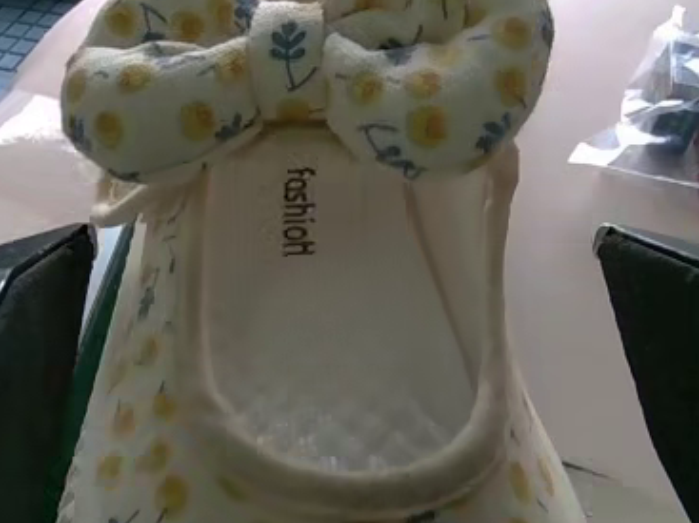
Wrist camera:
Depth to pixel (46, 360), please.
about 8.1 centimeters
Tell me how far into the scene pixel (54, 404) sits, measured from the camera.
about 8.4 centimeters
Nearer to camera: pixel (684, 71), or pixel (661, 371)?
pixel (661, 371)
Camera-to-pixel (688, 261) range?
about 8.6 centimeters
What's the as-the-crow-flies distance from pixel (244, 170) to pixel (225, 425)?
about 4.0 centimeters
Could you estimate how far pixel (225, 425) is from the camera?
about 10.0 centimeters
